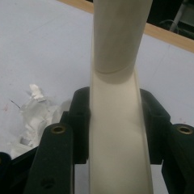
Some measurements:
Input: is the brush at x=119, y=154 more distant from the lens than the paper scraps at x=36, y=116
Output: no
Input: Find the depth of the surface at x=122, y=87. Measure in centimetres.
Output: 9.7 cm
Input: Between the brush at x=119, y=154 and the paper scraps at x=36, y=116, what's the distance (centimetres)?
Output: 15.9 cm
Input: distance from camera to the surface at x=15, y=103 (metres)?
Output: 0.224 m
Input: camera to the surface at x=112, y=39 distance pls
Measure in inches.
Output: 3.1 in
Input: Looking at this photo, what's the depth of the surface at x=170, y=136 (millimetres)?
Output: 70 mm
